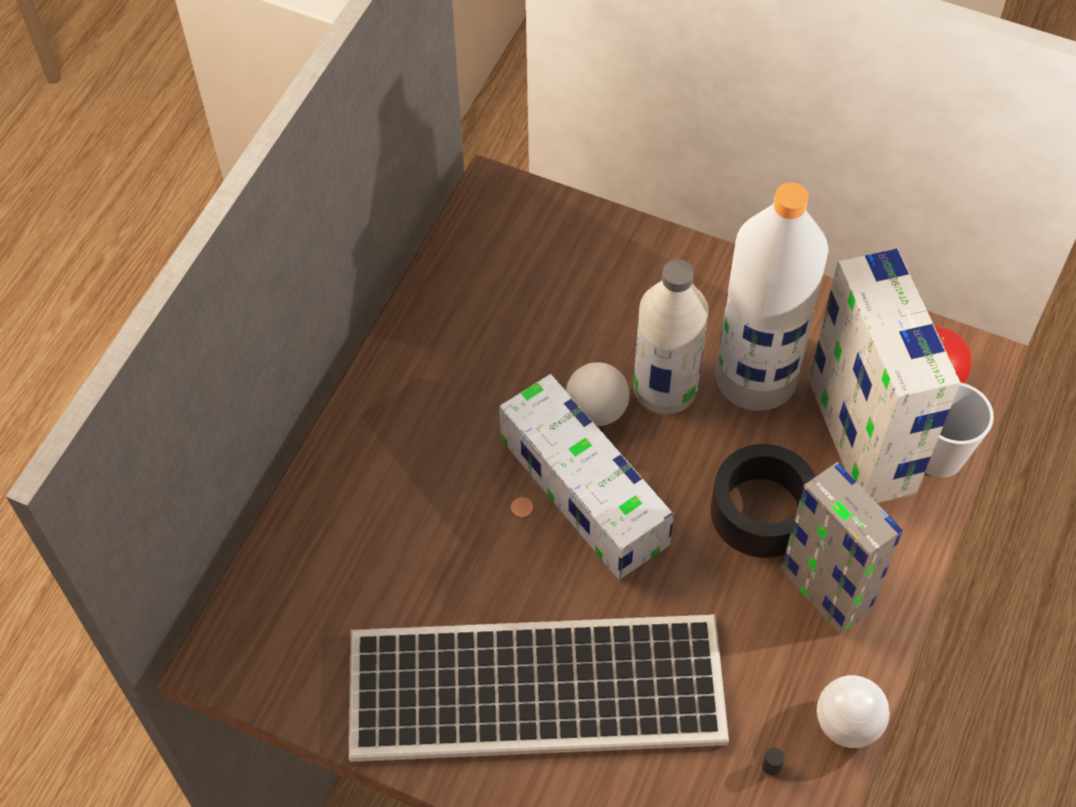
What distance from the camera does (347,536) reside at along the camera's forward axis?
1698 millimetres

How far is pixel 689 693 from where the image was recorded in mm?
1590

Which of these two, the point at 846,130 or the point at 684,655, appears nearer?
the point at 684,655

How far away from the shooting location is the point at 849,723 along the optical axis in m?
1.531

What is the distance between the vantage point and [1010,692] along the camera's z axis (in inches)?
99.73

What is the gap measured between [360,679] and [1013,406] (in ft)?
5.117

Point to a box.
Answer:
(881, 375)

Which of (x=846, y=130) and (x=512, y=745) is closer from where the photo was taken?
(x=512, y=745)

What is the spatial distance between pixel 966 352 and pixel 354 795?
1197mm

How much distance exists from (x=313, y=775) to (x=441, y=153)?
0.940 m

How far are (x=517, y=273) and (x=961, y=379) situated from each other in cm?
49.7

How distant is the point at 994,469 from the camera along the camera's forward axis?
273.3cm

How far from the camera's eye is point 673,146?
81.24 inches

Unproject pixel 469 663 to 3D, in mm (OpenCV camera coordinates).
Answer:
(-66, 250, 1608)

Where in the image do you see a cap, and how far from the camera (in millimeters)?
(773,761), 1543 millimeters

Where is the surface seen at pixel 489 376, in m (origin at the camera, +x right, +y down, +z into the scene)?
(-0.053, -0.029, 1.797)

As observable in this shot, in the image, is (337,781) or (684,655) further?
(337,781)

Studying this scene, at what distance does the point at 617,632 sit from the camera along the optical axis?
63.91 inches

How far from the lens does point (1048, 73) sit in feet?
5.630
